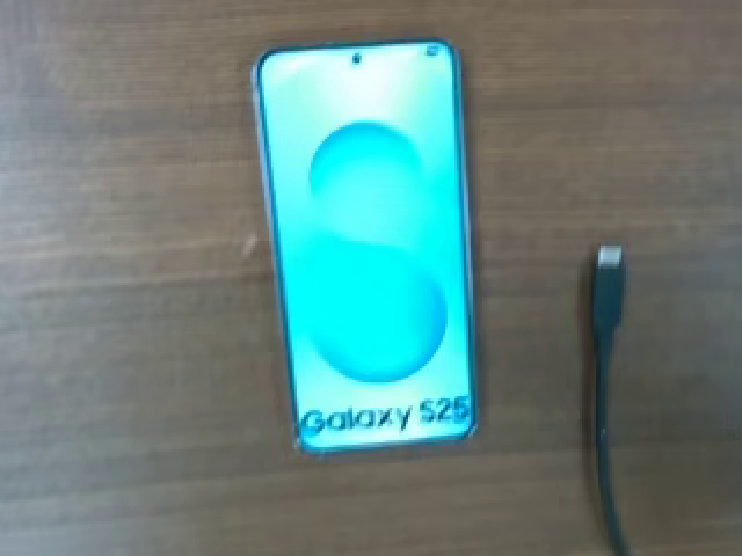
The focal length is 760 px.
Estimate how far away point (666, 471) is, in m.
0.316
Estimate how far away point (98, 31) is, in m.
0.254
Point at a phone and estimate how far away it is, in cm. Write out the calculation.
Location: (358, 103)
Edges: (354, 46), (385, 443)
Size in pixels = √((385 - 354)² + (443 - 46)²) = 398 px
Physical size ≈ 14.4 cm
Distance = focal length · physical size / size in pixels = 760 · 14.4 / 398 = 27.5 cm
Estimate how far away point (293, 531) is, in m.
0.303
